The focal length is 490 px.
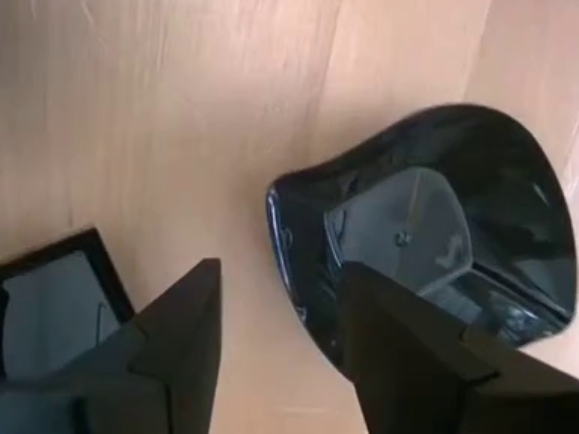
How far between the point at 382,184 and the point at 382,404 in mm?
72

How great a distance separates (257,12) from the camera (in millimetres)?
135

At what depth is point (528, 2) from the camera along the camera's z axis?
0.157 metres

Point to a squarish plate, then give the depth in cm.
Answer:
(5, 314), 13.4 cm

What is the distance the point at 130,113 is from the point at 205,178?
0.030 m

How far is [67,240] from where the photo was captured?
0.447 ft

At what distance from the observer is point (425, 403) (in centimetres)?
7.4

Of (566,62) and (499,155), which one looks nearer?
(499,155)

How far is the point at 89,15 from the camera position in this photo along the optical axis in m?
0.128

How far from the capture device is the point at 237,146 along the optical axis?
148 millimetres

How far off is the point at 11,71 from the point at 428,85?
0.401 feet

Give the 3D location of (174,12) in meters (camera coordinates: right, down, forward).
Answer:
(-0.032, -0.056, 0.131)

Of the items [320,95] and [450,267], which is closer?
[320,95]

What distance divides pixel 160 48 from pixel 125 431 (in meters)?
0.116

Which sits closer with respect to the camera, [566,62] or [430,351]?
[430,351]

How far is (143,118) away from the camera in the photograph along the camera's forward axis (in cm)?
14.0

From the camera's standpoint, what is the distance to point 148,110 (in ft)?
0.459

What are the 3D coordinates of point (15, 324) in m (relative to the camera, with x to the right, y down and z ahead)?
(-0.080, 0.031, 0.135)

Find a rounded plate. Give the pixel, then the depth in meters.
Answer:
(438, 225), 0.162 meters
